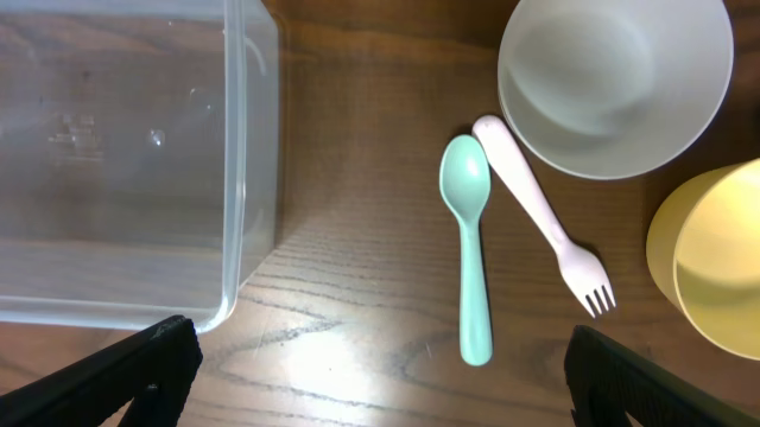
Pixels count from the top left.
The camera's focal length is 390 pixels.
1. From the camera's view, does the teal spoon at (x=466, y=173) add to the count of things on the gripper's right side?
yes
2. Assuming grippers parked at each side edge of the image and the closer one picks things up, will the right gripper pick up the yellow bowl at (x=703, y=239)?
yes
3. Which way, right or left, should a helper shove the teal spoon at (x=466, y=173), as seen by the camera, so the gap between it and the gripper grows?
right
